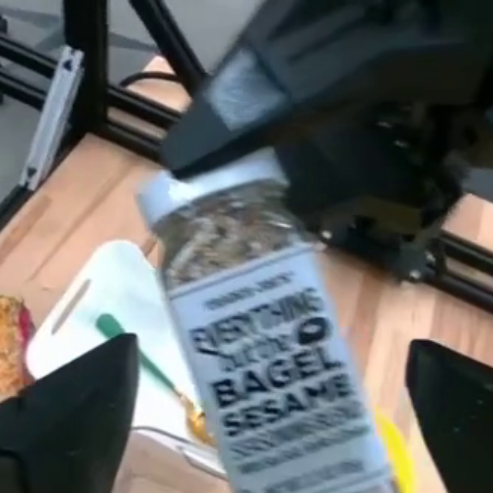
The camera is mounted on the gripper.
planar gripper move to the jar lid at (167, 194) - left 3 cm, up 3 cm
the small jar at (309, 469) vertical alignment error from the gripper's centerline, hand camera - down 3 cm
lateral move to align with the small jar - right 1 cm
